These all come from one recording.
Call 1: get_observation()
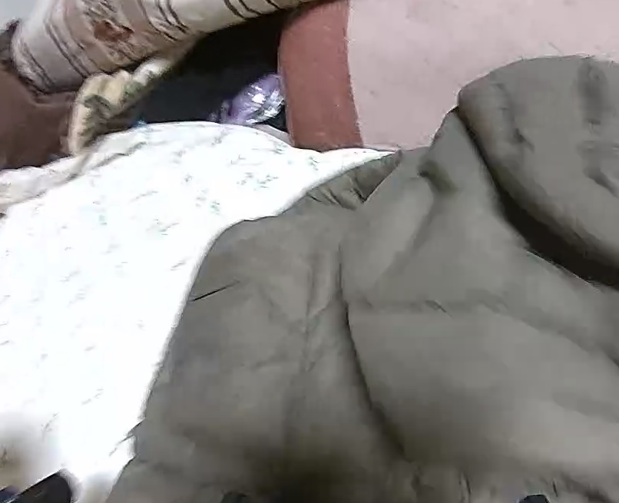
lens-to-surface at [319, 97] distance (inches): 21
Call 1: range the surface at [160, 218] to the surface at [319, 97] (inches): 9
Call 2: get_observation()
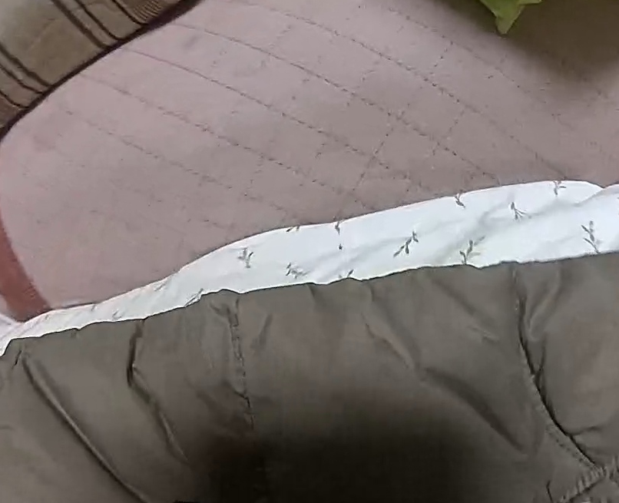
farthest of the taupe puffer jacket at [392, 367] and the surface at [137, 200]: surface at [137, 200]
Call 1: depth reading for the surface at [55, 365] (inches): 15
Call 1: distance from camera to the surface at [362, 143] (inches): 21
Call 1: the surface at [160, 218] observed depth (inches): 19
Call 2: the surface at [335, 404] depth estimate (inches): 5
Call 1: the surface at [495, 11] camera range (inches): 17
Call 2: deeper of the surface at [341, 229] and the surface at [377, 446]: surface at [341, 229]
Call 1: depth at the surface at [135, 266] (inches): 17
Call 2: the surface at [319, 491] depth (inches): 4
